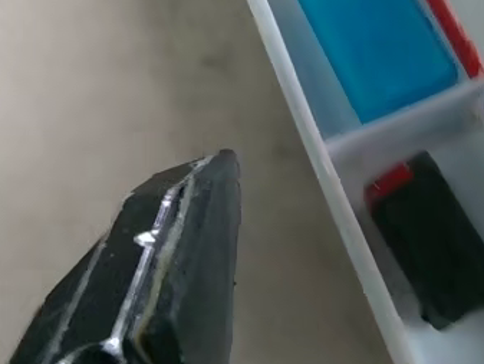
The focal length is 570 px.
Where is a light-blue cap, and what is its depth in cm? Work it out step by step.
Position in the image: (368, 45)
Edges: (325, 52), (417, 4)
Apparent size = sqrt((417 - 325)**2 + (52 - 4)**2) = 104 px
Real size ~ 2.4 cm
Depth = focal length * real size / apparent size = 570 * 2.4 / 104 = 13.2 cm
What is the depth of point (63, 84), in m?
0.151
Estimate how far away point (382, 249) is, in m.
0.121
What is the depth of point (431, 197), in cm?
12.0
